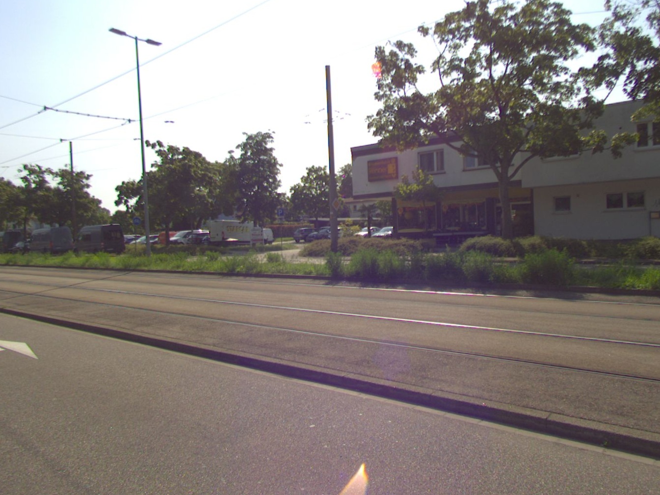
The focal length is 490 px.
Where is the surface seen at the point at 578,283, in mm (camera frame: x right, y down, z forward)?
(5053, 714, 9882)

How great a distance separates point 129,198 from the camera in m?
41.6

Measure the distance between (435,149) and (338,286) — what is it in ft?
66.3

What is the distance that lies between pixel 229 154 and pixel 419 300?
33592 millimetres

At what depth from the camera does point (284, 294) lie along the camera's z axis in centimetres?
1175

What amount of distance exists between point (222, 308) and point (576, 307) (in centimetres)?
656

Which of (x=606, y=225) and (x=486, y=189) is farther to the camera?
(x=486, y=189)

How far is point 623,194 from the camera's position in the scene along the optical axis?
25.9 metres

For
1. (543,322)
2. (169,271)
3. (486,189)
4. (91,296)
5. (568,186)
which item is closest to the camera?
(543,322)

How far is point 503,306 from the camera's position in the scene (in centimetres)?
868

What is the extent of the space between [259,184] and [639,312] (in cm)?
3538

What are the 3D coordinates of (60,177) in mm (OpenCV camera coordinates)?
(-27953, -7021, 51154)

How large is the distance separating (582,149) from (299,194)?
41.8 m

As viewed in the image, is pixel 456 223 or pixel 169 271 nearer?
pixel 169 271

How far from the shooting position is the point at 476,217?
34.9 metres

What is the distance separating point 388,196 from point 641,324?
26773 mm

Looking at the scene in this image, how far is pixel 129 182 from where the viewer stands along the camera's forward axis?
1623 inches

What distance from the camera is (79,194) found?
50844 millimetres

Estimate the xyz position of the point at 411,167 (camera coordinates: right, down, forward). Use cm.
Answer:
(536, -511, 3180)

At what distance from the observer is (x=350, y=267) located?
13.5 meters

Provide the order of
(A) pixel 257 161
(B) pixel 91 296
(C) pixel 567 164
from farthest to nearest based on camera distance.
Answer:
1. (A) pixel 257 161
2. (C) pixel 567 164
3. (B) pixel 91 296

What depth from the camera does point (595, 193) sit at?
26657 millimetres
